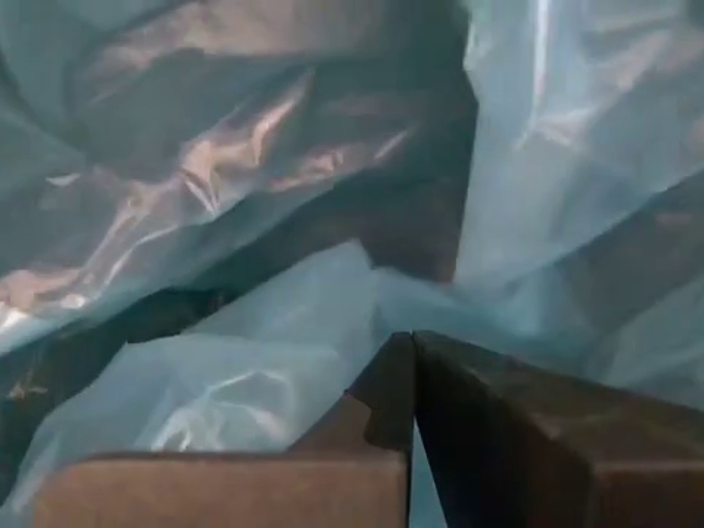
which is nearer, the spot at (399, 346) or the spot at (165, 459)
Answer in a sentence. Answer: The spot at (399, 346) and the spot at (165, 459) differ in depth, and the closer of them is the spot at (165, 459).
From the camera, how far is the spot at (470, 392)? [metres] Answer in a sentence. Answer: The distance between the camera and the spot at (470, 392) comes out to 0.072 metres.
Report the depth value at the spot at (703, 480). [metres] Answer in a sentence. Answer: The z-distance from the camera to the spot at (703, 480) is 0.032 metres.
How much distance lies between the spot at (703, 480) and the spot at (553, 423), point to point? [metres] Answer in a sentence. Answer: Measured point to point, the spot at (703, 480) and the spot at (553, 423) are 0.018 metres apart.
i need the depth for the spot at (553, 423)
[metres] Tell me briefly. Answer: The spot at (553, 423) sits 0.049 metres from the camera.
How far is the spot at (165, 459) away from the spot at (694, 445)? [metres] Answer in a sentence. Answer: In the real scene, the spot at (165, 459) and the spot at (694, 445) are separated by 0.047 metres, point to point.
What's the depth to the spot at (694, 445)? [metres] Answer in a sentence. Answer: Relative to the camera, the spot at (694, 445) sits at a depth of 0.043 metres.
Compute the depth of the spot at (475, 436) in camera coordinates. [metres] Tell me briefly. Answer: The spot at (475, 436) sits 0.060 metres from the camera.
